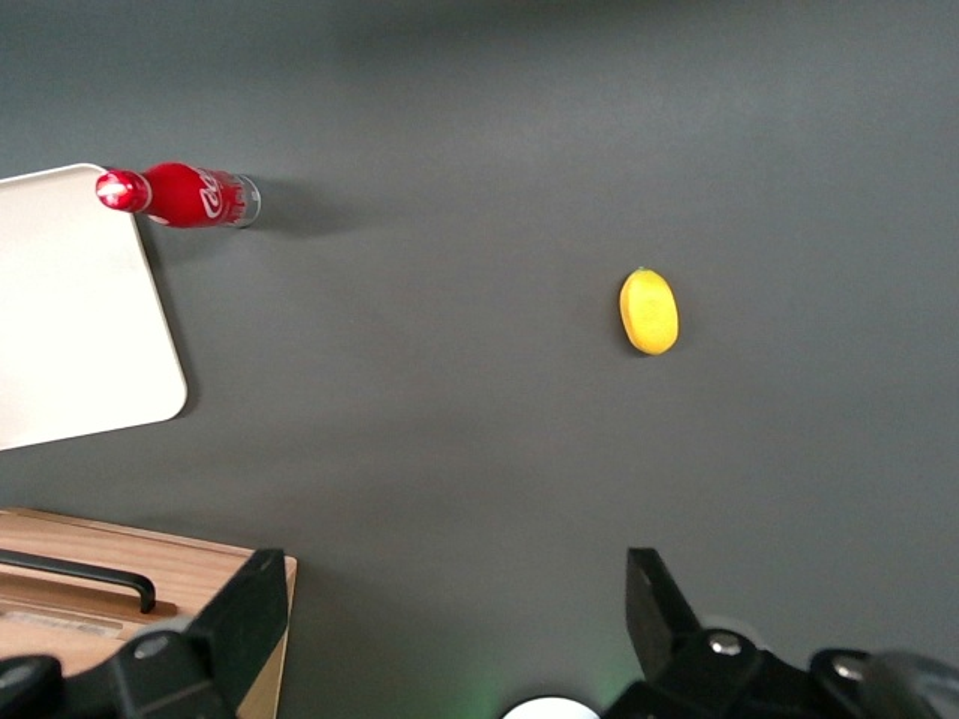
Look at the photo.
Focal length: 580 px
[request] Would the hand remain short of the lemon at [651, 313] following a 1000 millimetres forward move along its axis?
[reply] no
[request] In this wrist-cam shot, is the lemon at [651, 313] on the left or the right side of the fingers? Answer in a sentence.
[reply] The side of the gripper that the lemon at [651, 313] is on is the right.
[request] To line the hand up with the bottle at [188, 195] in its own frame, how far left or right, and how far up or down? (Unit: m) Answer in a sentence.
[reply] In the end effector's frame, pointing the fingers straight at the bottle at [188, 195] calls for a shift of 0.213 metres to the left and 0.140 metres up.
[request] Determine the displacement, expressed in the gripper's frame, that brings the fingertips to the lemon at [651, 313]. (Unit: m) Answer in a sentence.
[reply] The hand-frame displacement from the fingertips to the lemon at [651, 313] is 0.164 metres to the right, 0.047 metres up and 0.404 metres forward.
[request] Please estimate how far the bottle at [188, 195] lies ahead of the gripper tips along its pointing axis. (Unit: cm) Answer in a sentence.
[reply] The remaining forward travel before the fingers are even with the bottle at [188, 195] is 28.9 centimetres.
